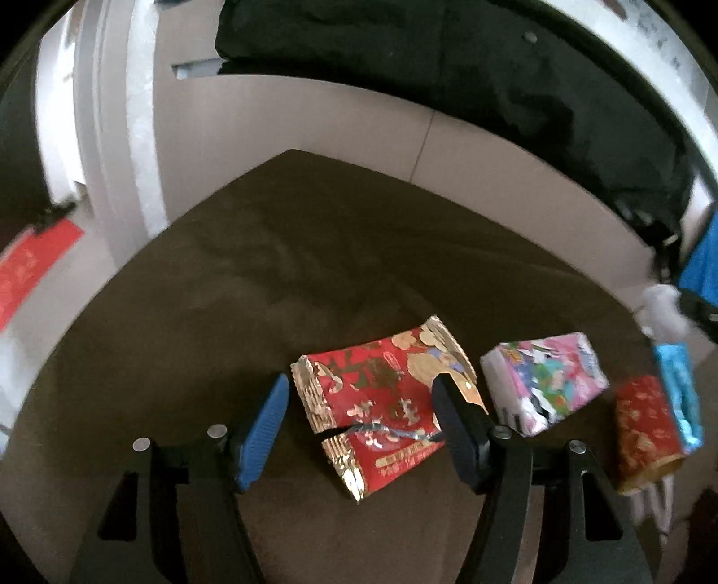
Which object, the spot at (128, 244) or the torn wrapper at (382, 399), has more distance to the camera? Answer: The spot at (128, 244)
how far away is the brown table at (269, 269) from the torn wrapper at (382, 399)
No need to be exact. Answer: 10 centimeters
Is it the spot at (441, 508) or the brown table at (269, 269) that's farther from the camera? Answer: The brown table at (269, 269)
From where the camera sits, does the spot at (212, 340) lie nearer than the spot at (453, 168)? Answer yes or no. Answer: Yes
Between the spot at (444, 274) and the spot at (425, 432), what's closest to the camera? Answer: The spot at (425, 432)
How far into the scene is the spot at (334, 365), counting from the camera? No need to be exact. Answer: 13 centimeters
